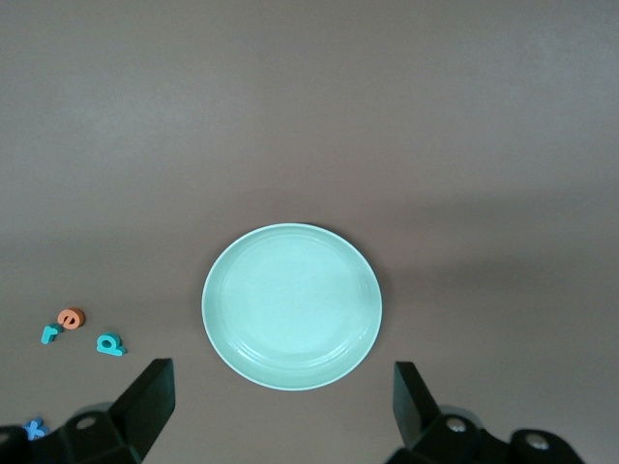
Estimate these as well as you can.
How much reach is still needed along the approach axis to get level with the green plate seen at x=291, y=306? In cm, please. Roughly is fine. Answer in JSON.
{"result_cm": 27}
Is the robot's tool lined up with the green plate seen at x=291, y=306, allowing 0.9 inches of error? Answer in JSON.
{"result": false}
